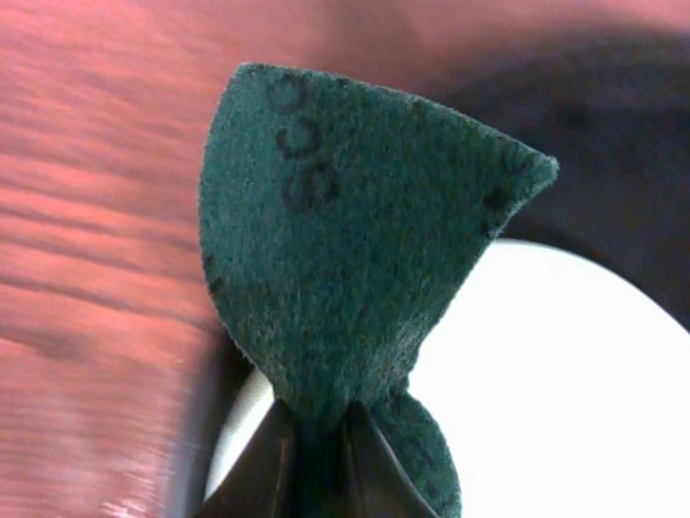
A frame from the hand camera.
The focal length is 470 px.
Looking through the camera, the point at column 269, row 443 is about 3 in away.
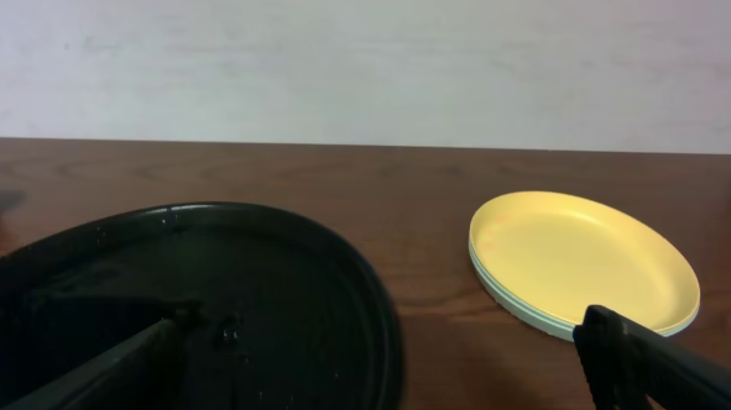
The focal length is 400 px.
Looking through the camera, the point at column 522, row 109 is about 23 in away.
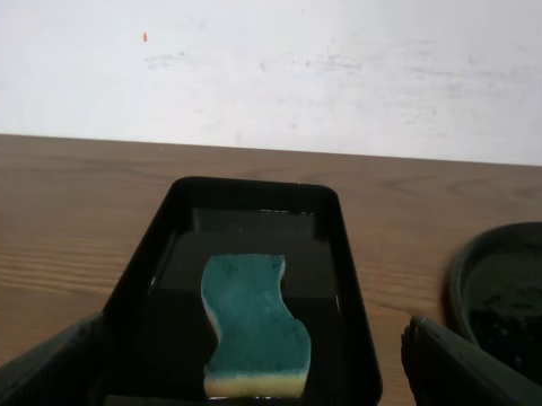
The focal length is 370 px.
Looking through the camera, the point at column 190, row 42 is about 21 in away.
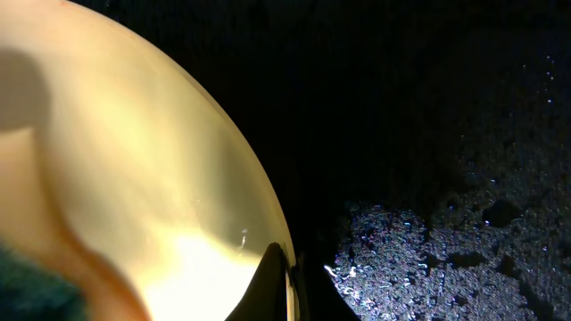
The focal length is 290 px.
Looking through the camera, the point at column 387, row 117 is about 4 in away.
